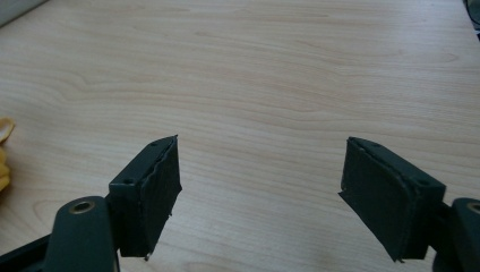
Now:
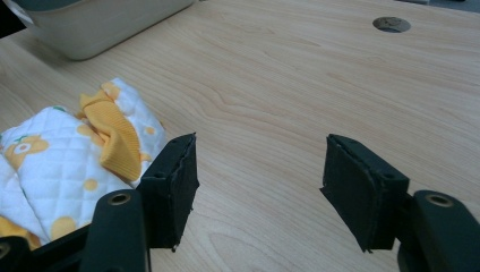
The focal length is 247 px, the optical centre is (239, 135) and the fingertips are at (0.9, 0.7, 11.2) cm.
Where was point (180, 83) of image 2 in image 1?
[37, 75]
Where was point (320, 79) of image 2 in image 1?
[189, 40]
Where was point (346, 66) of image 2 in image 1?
[214, 22]
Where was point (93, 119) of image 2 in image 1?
out of view
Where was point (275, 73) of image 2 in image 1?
[143, 43]
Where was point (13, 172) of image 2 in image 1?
out of view
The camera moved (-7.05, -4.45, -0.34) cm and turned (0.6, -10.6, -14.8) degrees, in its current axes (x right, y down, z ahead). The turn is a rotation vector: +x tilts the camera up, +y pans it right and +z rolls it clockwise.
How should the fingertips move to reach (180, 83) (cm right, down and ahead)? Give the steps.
Match in image 1: (37, 75)
Lens distortion: small
Without the rotation = (37, 75) rotated by (-0.6, 10.6, 14.8) degrees = (122, 46)
Parallax in x = 122 - 180 = -58 px
Pixels from centre = 122 - 239 = -117 px
Depth = (focal length * move right - pixels from centre * move ahead) / parallax = (247 * (-7.05) - (-117) * (-0.34)) / (-58) = (-1741.35 - 39.78) / (-58) = -1781.13 / (-58) = 30.7 cm
Right of the camera = (x - centre x) * depth / focal length = (180 - 239) * 30.7 / 247 = -7.3 cm
Down from the camera = (y - centre y) * depth / focal length = (83 - 135) * 30.7 / 247 = -6.5 cm
Offset = (right, down, depth) - fingertips = (-7.3, -6.5, 30.7) - (0.9, 0.7, 11.2) = (-8.2, -7.2, 19.5) cm
Is that point where the fingertips would close? no
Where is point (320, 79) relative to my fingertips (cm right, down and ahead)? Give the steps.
Match in image 1: (189, 40)
Lens distortion: small
Without the rotation = (189, 40) rotated by (-0.6, 10.6, 14.8) degrees = (260, 40)
Parallax in x = 260 - 320 = -60 px
Pixels from centre = 260 - 239 = 21 px
Depth = (focal length * move right - pixels from centre * move ahead) / parallax = (247 * (-7.05) - 21 * (-0.34)) / (-60) = (-1741.35 - (-7.14)) / (-60) = -1734.21 / (-60) = 28.9 cm
Right of the camera = (x - centre x) * depth / focal length = (320 - 239) * 28.9 / 247 = 9.5 cm
Down from the camera = (y - centre y) * depth / focal length = (79 - 135) * 28.9 / 247 = -6.6 cm
Offset = (right, down, depth) - fingertips = (9.5, -6.6, 28.9) - (0.9, 0.7, 11.2) = (8.6, -7.3, 17.7) cm
Is that point where the fingertips would close? no
